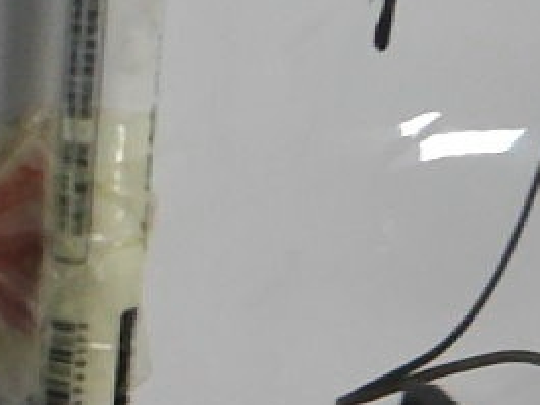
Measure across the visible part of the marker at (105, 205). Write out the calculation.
Actual span ≈ 1.4 cm
Endpoints: (46, 201), (148, 208)
Span in pixels = √((148 − 46)² + (208 − 201)²) = 102 px
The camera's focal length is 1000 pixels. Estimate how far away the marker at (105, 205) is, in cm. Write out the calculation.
Distance = focal length × actual span / span in pixels = 1000 × 1.4 / 102 = 13.7 cm
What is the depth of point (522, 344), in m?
0.215
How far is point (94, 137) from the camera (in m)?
0.137
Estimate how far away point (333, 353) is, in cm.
19.1
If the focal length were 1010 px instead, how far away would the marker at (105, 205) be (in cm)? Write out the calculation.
Distance = focal length × actual span / span in pixels = 1010 × 1.4 / 102 = 13.9 cm
